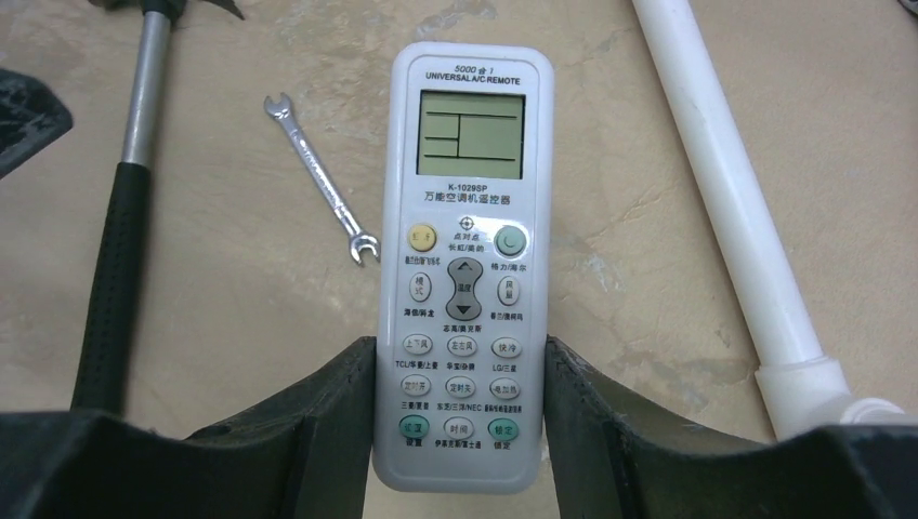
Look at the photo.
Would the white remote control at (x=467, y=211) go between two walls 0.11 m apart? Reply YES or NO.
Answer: YES
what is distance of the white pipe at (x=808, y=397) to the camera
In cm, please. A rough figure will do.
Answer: 20
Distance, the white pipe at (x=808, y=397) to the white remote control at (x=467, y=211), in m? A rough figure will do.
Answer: 0.17
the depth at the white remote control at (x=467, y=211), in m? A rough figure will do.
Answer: 0.13
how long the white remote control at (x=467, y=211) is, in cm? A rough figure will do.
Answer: 13
